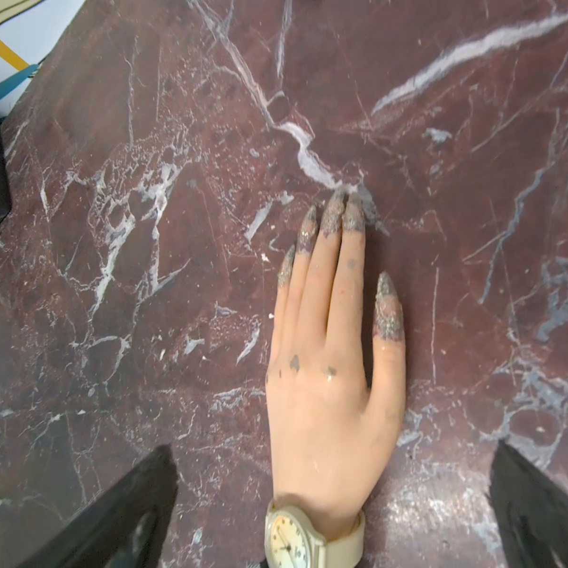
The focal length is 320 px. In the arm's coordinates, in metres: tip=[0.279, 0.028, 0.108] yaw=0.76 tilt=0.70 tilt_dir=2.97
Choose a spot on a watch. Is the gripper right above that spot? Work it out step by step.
Watch: at (298, 547)
Going straight down, the gripper lands at: (402, 396)
Error right in the image ≈ -0.045 m
Error up in the image ≈ -0.066 m
Image right, in the arm's axes = (cos(yaw), sin(yaw)) = (cos(0.76), sin(0.76)) = (0.725, 0.689)
Image up, in the arm's axes = (-sin(yaw), cos(yaw)) = (-0.689, 0.725)
Move = error right * image right + error up * image up = -0.045 * (0.725, 0.689) + (-0.066) * (-0.689, 0.725) = (0.013, -0.079) m
Goal = tip + move = (0.279, 0.028) + (0.013, -0.079) = (0.292, -0.051) m
Length of the move = sqrt(0.013^2 + (-0.079)^2) = 0.080 m
Lined up (within 0.02 m)? 0.080 >= 0.02, so no
